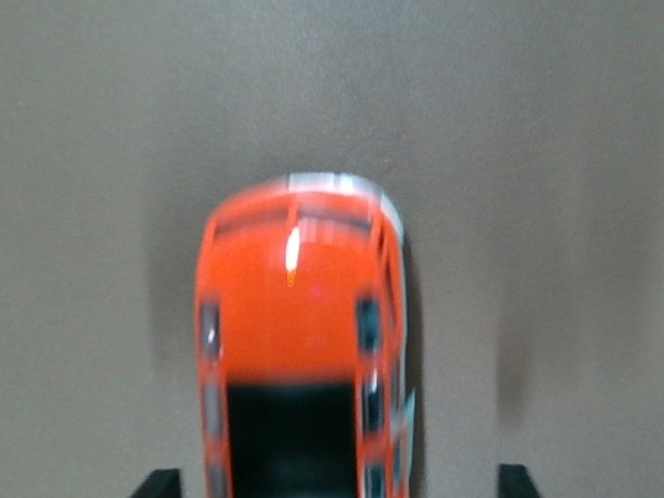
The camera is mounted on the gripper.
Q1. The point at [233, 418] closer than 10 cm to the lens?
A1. no

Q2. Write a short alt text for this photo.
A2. A blurry orange toy vehicle sits on a plain grey surface, seen from above.

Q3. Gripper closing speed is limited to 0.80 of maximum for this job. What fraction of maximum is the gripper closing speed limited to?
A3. 0.80 of maximum

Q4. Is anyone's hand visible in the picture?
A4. No, there isn't one.

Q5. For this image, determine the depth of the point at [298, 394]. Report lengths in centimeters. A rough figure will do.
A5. 14 cm.

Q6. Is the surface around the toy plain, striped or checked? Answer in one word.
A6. Plain

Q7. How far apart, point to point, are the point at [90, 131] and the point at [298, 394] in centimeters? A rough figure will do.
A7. It comes to 10 cm.

